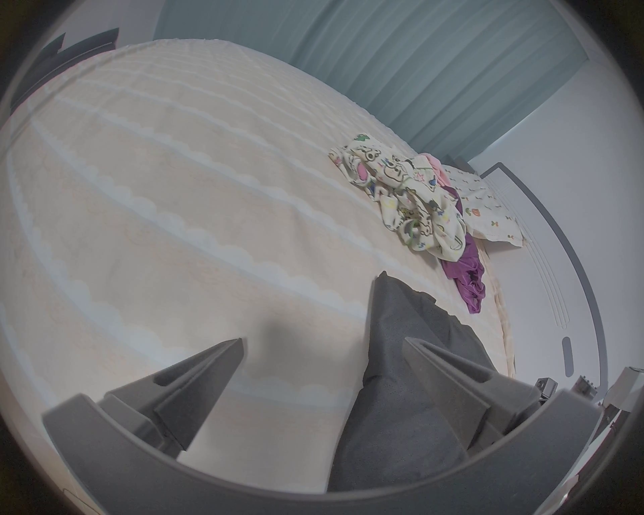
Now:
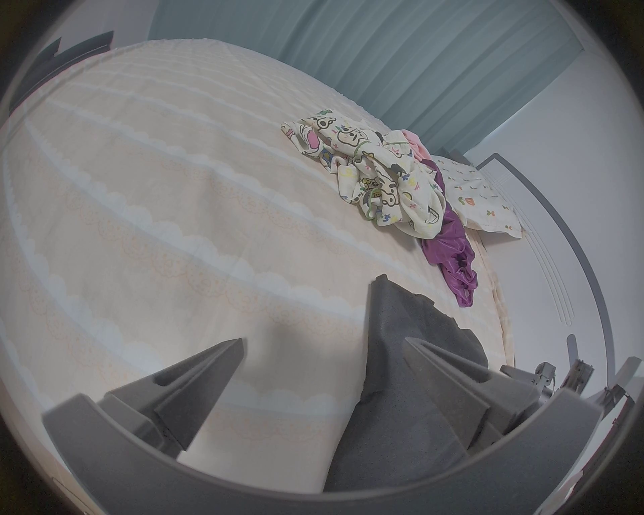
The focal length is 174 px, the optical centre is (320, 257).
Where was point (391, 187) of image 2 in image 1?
[428, 220]
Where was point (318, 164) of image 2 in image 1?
[364, 193]
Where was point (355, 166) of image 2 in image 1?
[397, 198]
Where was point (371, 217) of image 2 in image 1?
[408, 243]
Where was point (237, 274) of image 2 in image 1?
[336, 305]
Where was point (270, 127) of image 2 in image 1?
[319, 153]
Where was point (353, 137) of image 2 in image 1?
[398, 172]
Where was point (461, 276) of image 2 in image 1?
[472, 288]
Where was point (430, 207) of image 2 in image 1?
[455, 236]
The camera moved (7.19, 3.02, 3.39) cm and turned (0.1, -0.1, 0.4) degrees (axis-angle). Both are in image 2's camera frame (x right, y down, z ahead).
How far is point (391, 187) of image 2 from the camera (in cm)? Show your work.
Same point in image 1: (428, 220)
Lens distortion: too large to triangulate
Estimated depth ≈ 19.8 cm
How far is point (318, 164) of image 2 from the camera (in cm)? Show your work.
Same point in image 1: (364, 193)
Lens distortion: too large to triangulate
Estimated depth ≈ 22.9 cm
